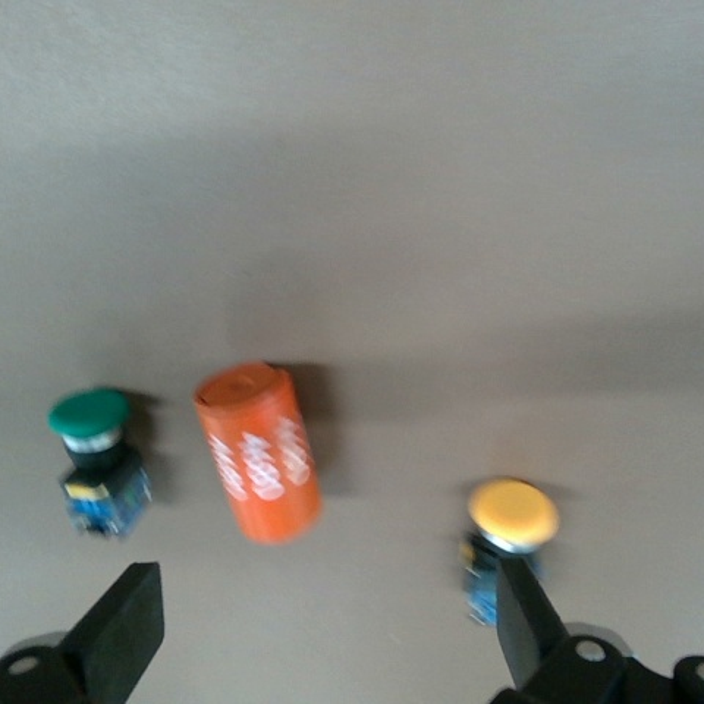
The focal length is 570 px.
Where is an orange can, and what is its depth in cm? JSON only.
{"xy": [248, 409], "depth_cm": 25.3}
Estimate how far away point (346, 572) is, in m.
0.343
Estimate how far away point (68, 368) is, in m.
0.306
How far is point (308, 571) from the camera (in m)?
0.348
